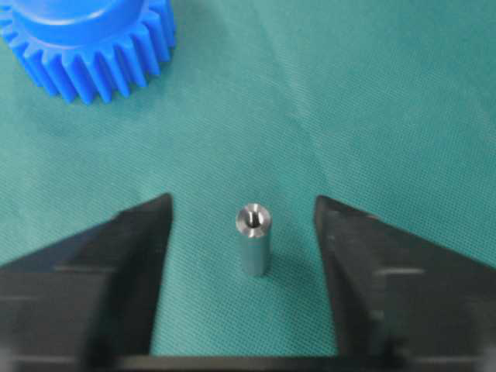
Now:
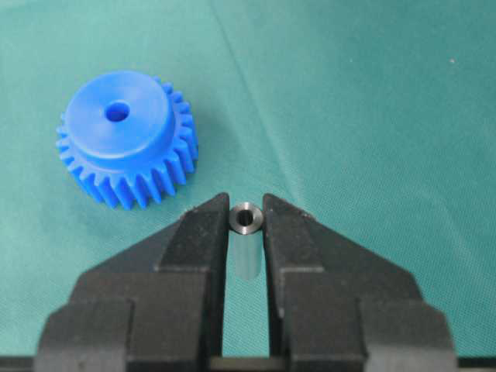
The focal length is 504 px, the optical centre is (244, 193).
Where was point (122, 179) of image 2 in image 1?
[78, 56]
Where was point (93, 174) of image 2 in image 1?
[40, 51]
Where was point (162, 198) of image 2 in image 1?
[130, 91]
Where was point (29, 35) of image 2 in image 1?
out of view
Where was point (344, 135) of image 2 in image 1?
[353, 18]
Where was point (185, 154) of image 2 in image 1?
[158, 32]
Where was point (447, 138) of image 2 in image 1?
[478, 22]
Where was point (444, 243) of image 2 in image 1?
[476, 141]
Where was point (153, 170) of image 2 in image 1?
[115, 46]
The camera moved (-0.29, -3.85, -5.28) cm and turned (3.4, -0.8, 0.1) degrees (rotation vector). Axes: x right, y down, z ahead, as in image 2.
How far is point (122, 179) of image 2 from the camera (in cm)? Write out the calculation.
Match in image 1: (78, 56)
Lens distortion: small
Without the rotation = (78, 56) rotated by (-3.4, 0.8, -0.1) degrees = (88, 88)
Disparity in y = 88 - 179 = -91 px
Pixels from centre = 88 - 193 = -105 px
Depth = (focal length · move down - pixels from centre · move ahead) / disparity = (504 · (-3.85) - (-105) · (-5.28)) / (-91) = (-1940.4 - 554.4) / (-91) = -2494.8 / (-91) = 27.4 cm
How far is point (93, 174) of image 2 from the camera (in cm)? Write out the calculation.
Match in image 1: (40, 51)
Lens distortion: small
Without the rotation = (40, 51) rotated by (-3.4, 0.8, -0.1) degrees = (51, 84)
Disparity in y = 84 - 174 = -90 px
Pixels from centre = 84 - 193 = -109 px
Depth = (focal length · move down - pixels from centre · move ahead) / disparity = (504 · (-3.85) - (-109) · (-5.28)) / (-90) = (-1940.4 - 575.52) / (-90) = -2515.92 / (-90) = 28.0 cm
